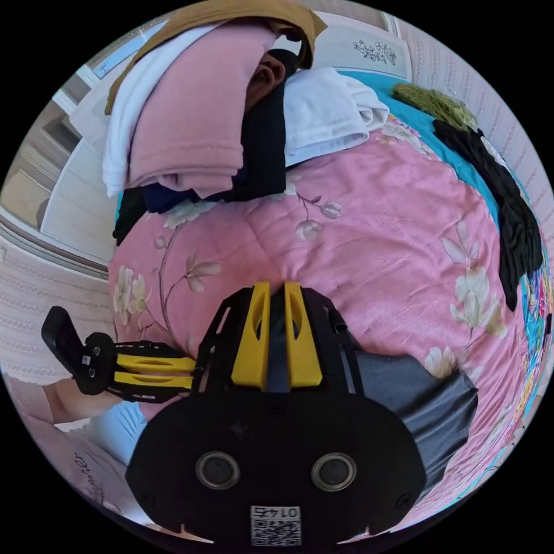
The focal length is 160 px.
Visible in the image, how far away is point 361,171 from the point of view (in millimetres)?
168

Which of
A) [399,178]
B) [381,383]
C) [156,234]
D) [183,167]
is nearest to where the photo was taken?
[183,167]

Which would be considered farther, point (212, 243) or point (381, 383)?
point (212, 243)

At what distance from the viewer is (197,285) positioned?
0.178m

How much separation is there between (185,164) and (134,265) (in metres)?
0.239

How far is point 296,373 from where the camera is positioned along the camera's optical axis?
61 mm

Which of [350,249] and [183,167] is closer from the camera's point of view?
[183,167]

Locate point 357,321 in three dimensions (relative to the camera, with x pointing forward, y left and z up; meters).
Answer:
(0.140, -0.075, -0.036)

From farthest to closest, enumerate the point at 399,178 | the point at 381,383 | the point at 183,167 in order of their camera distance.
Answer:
the point at 399,178 → the point at 381,383 → the point at 183,167

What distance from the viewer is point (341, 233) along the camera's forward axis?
0.526ft

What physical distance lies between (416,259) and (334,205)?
0.111 meters

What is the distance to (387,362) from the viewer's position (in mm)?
124

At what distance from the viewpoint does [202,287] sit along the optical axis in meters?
0.176

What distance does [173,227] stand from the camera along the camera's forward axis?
21.0 cm

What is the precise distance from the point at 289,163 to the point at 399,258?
16.6cm

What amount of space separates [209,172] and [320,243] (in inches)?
4.80

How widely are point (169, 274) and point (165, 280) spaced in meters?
0.011

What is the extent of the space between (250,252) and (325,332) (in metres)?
0.130

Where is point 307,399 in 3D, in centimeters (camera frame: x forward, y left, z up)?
(4.7, -1.0, -4.0)

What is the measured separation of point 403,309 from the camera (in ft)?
0.434

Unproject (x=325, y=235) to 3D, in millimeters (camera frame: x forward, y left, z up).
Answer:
(164, -51, 50)

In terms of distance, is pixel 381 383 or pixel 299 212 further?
pixel 299 212

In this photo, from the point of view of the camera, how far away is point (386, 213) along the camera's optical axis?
152mm
